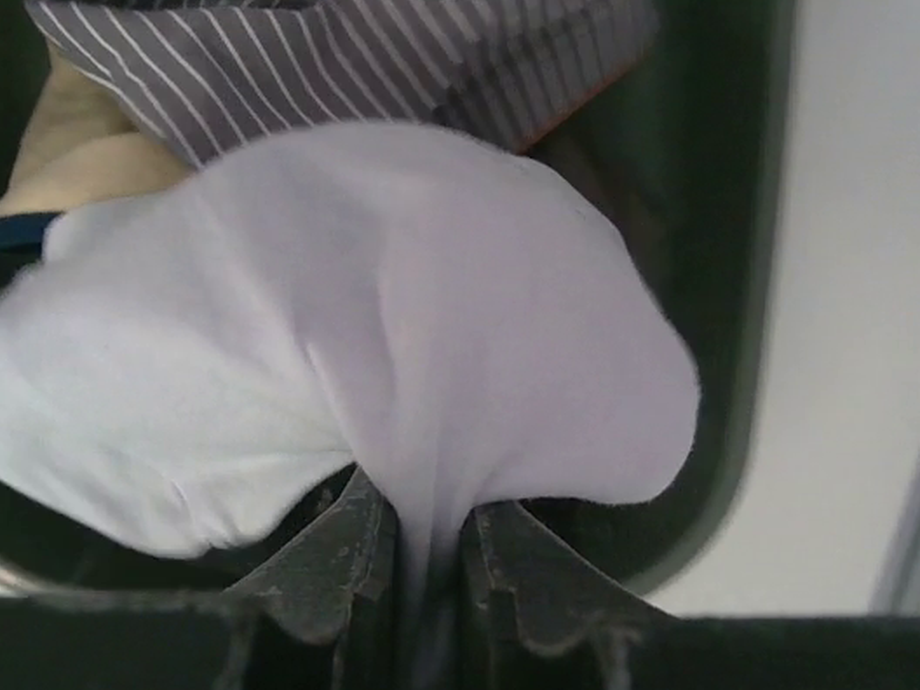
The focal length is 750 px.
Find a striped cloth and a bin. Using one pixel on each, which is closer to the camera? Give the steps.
Striped cloth: pixel (244, 44), depth ≈ 19.5 cm
Bin: pixel (664, 150), depth ≈ 25.8 cm
Comparison: 19.5 < 25.8
Closer to the camera: striped cloth
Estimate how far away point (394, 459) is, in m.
0.112
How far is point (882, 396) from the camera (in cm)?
29.8
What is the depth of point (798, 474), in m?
0.299
